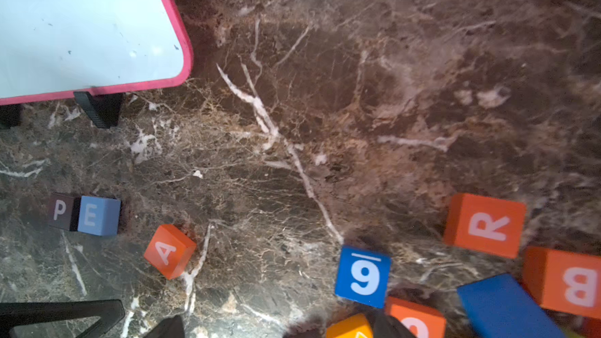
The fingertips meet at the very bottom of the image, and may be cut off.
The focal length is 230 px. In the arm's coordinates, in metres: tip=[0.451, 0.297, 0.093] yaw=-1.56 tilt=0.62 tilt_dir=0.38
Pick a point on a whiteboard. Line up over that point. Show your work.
Whiteboard: pixel (39, 45)
Spot straight below the gripper: (301, 286)
Error right in the image ≈ -0.187 m
Error up in the image ≈ 0.165 m
Image right, in the arm's axes = (cos(yaw), sin(yaw)) = (cos(-1.56), sin(-1.56)) = (0.011, -1.000)
Image up, in the arm's axes = (-sin(yaw), cos(yaw)) = (1.000, 0.011)
Move = error right × image right + error up × image up = -0.187 × (0.011, -1.000) + 0.165 × (1.000, 0.011) = (0.163, 0.189) m
Goal = tip + move = (0.451, 0.297) + (0.163, 0.189) = (0.614, 0.486) m
Distance to move = √(0.163² + 0.189²) = 0.250 m
Lined up to begin with (within 0.02 m)? 0.250 ≥ 0.02, so no
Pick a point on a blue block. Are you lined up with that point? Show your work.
Blue block: pixel (509, 322)
Spot straight below the gripper: (301, 286)
Error right in the image ≈ 0.115 m
Error up in the image ≈ -0.006 m
Image right, in the arm's axes = (cos(yaw), sin(yaw)) = (cos(-1.56), sin(-1.56)) = (0.011, -1.000)
Image up, in the arm's axes = (-sin(yaw), cos(yaw)) = (1.000, 0.011)
Move = error right × image right + error up × image up = 0.115 × (0.011, -1.000) + (-0.006) × (1.000, 0.011) = (-0.005, -0.115) m
Goal = tip + move = (0.451, 0.297) + (-0.005, -0.115) = (0.446, 0.182) m
Distance to move = √((-0.005)² + (-0.115)²) = 0.115 m
Lined up (within 0.02 m)? 0.115 ≥ 0.02, so no
